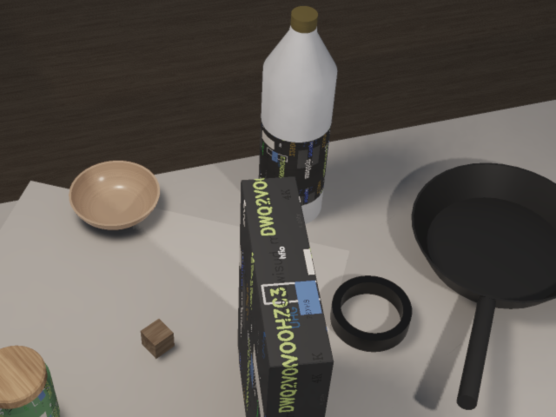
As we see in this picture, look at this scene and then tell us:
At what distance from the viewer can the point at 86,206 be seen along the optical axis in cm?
121.2

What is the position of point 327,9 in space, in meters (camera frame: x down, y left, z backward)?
(-0.645, -0.162, -2.949)

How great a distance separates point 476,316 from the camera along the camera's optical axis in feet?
3.515

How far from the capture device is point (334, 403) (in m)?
1.037

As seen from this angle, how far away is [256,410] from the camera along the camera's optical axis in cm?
87.0

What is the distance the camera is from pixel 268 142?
3.684ft

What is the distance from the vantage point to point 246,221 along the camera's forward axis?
840 mm

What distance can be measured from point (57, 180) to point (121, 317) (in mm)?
1348

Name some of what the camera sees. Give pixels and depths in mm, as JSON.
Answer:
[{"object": "box", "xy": [280, 307], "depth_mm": 766}, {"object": "pan", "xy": [488, 247], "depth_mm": 1202}]

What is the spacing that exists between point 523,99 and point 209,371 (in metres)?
1.888

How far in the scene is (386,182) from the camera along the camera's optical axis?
128.0 centimetres

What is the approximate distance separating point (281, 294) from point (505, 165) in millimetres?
582

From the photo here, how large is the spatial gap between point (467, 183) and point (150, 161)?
4.385 ft

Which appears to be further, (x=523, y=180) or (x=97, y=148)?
(x=97, y=148)

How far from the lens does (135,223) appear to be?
117.5 centimetres

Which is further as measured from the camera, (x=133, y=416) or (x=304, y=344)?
(x=133, y=416)

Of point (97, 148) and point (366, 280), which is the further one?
point (97, 148)

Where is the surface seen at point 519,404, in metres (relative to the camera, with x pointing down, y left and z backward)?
(0.226, -0.278, -1.047)
